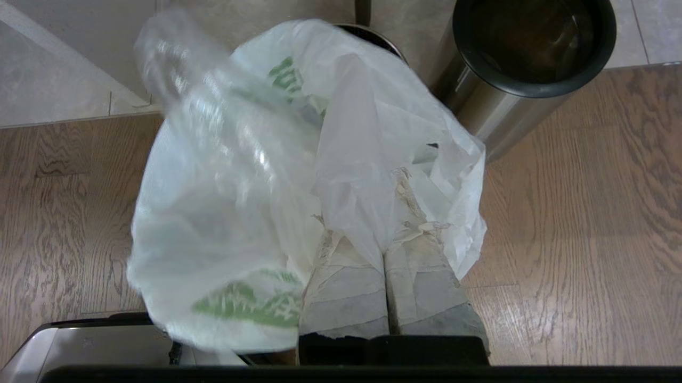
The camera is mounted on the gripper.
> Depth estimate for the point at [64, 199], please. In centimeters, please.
76.6 centimeters
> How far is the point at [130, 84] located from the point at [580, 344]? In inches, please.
40.8 inches
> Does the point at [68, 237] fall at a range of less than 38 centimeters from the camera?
no
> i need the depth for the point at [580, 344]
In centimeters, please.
64.6 centimeters
